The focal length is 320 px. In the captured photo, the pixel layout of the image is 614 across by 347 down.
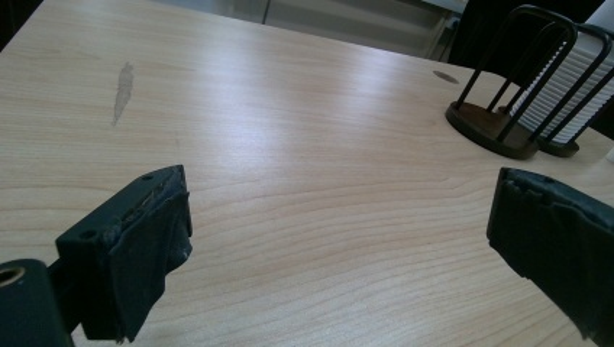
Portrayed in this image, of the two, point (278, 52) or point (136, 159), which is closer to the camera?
point (136, 159)

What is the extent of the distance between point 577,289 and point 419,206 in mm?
149

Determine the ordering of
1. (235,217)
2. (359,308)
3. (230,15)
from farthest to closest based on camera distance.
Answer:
(230,15) > (235,217) > (359,308)

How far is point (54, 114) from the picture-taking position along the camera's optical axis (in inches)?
7.10

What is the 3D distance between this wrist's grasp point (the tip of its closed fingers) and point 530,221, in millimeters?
59

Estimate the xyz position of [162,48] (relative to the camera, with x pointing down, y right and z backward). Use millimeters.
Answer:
(-118, -135, -293)

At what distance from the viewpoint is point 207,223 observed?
0.153m

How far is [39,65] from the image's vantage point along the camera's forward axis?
0.701 feet

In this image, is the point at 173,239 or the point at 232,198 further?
the point at 232,198

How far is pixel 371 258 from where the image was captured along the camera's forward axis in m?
0.166

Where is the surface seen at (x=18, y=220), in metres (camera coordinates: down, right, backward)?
(0.019, -0.117, -0.127)

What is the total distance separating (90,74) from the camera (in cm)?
22.4

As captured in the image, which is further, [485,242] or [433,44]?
[433,44]

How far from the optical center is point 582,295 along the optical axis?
67 millimetres

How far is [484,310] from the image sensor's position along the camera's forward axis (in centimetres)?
16.0

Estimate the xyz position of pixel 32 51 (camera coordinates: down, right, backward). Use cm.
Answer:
(-8.9, -19.9, -22.6)

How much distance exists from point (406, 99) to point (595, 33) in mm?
190

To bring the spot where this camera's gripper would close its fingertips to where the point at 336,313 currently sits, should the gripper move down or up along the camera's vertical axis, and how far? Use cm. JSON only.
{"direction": "down", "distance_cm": 5.3}

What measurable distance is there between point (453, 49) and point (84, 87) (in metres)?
1.720

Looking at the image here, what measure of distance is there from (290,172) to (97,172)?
0.105 metres

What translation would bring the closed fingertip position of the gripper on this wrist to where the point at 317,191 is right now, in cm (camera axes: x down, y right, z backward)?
(0.4, -0.3, -8.2)

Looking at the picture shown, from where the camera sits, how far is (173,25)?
34.7 centimetres

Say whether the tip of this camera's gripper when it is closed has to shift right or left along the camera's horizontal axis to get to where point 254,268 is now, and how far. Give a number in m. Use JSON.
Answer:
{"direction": "left", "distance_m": 0.033}

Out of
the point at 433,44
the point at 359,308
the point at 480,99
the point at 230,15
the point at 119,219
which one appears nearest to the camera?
the point at 119,219

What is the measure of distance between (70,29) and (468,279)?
0.359m

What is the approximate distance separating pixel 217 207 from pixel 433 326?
119mm

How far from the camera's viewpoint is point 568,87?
0.348 metres
